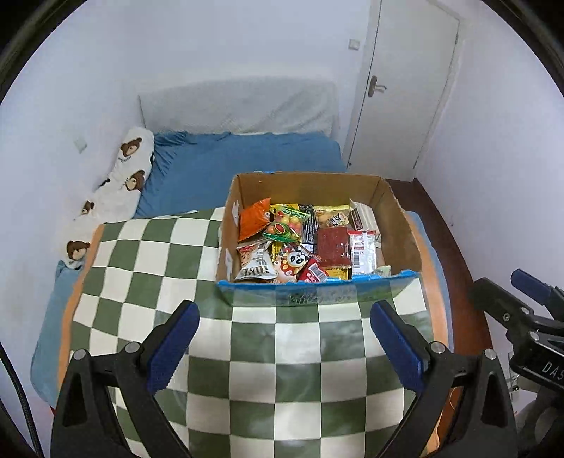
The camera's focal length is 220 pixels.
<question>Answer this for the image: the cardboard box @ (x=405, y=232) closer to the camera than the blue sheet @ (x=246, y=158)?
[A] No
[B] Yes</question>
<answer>[B] Yes</answer>
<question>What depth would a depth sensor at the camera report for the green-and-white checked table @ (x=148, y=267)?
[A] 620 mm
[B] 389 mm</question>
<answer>[B] 389 mm</answer>
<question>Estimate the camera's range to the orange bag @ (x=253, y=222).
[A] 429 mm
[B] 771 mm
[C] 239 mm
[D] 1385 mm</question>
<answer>[A] 429 mm</answer>
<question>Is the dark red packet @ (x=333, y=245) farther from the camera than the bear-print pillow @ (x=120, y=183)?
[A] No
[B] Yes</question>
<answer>[A] No</answer>
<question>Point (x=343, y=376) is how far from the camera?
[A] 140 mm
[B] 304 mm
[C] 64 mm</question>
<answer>[B] 304 mm</answer>
